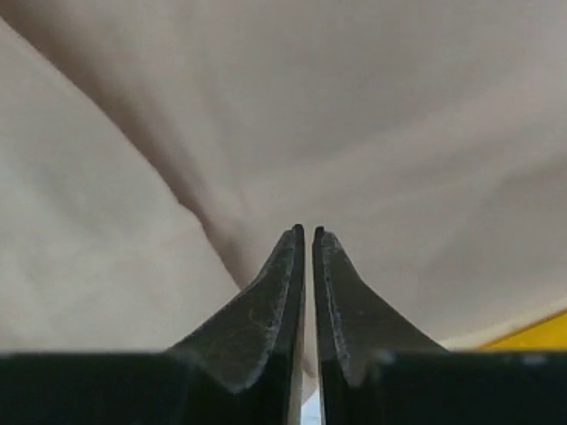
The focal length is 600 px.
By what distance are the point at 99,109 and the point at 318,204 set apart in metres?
0.076

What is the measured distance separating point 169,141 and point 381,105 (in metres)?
0.061

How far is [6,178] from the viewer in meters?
0.156

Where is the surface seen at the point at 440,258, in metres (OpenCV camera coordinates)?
(0.061, 0.018, 0.232)

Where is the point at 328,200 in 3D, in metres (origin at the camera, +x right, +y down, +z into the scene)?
(0.015, -0.004, 0.194)

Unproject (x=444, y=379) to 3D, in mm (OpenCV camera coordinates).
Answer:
(9, 9, 34)

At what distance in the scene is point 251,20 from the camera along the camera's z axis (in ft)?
0.475

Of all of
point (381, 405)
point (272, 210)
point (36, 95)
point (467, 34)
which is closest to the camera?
point (381, 405)

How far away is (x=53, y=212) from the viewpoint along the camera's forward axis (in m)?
0.167

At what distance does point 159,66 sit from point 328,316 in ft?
0.271

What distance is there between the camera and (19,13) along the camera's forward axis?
0.129 m

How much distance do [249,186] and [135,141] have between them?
0.037m

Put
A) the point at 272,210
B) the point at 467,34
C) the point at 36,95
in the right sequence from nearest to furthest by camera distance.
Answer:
the point at 36,95, the point at 467,34, the point at 272,210

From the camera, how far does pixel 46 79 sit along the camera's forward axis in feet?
0.461

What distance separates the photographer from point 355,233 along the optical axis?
0.684 ft

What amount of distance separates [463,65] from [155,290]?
0.119 m

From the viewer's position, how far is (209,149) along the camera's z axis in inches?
6.59

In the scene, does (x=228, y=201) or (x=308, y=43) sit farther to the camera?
(x=228, y=201)

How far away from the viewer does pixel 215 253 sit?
0.195m

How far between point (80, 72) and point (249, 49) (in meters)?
0.041

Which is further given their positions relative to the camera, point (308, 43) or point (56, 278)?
point (56, 278)

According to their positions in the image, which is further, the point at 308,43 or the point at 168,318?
the point at 168,318

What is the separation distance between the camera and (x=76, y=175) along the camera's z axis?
6.31 inches
